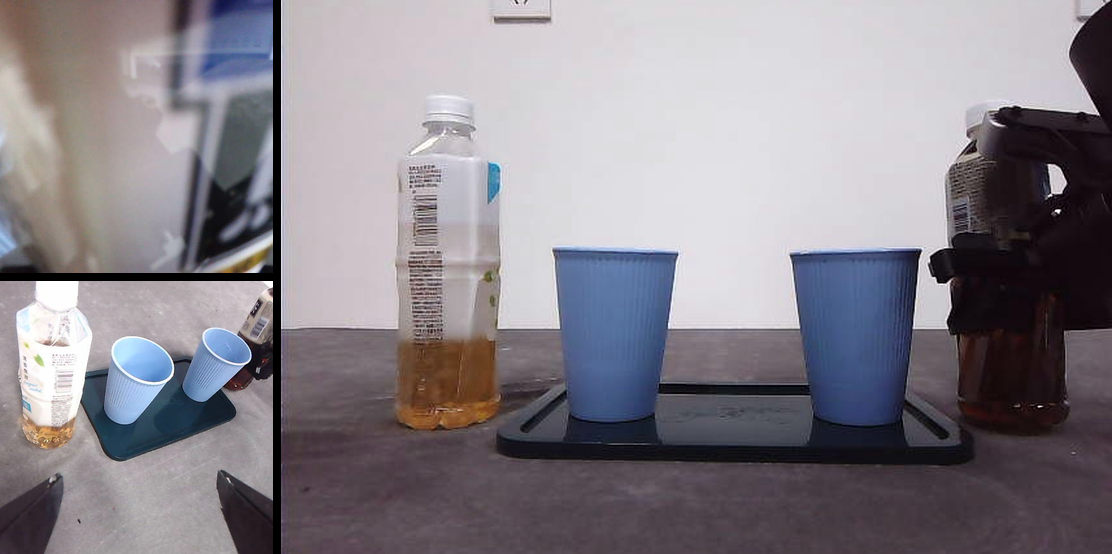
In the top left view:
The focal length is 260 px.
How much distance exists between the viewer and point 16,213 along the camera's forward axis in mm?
87

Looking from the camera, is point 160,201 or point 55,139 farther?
point 55,139

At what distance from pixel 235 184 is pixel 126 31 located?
0.05m

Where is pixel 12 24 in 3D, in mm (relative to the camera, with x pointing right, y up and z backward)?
(-39, 35, -83)

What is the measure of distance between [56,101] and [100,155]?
0.080 ft

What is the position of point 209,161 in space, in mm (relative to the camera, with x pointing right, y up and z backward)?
(18, -6, -61)

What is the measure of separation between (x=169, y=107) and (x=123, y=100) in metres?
0.01

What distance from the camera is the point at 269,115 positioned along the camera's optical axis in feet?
0.25

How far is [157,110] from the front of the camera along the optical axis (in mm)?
64

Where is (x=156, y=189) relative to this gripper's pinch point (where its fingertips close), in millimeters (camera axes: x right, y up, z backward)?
(-3, 17, 66)

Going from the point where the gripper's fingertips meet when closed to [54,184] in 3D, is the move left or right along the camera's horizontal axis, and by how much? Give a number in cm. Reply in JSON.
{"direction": "left", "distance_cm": 3.0}

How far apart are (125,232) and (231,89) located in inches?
1.93

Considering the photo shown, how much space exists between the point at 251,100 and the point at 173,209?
0.138ft

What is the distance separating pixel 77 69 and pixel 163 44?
0.03m

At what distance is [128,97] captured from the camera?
0.07 m

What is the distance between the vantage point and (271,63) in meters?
0.09

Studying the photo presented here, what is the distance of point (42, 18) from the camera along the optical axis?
0.08m

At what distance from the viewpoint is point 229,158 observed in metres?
0.06

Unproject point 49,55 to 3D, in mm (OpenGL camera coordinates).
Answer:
(-26, 24, -78)

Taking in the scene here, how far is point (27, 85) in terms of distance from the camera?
0.09 m

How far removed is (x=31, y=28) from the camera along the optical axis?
7.9cm

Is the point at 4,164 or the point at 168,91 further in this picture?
the point at 4,164

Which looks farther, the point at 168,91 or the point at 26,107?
the point at 26,107

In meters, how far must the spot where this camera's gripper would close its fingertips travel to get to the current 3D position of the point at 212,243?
0.05
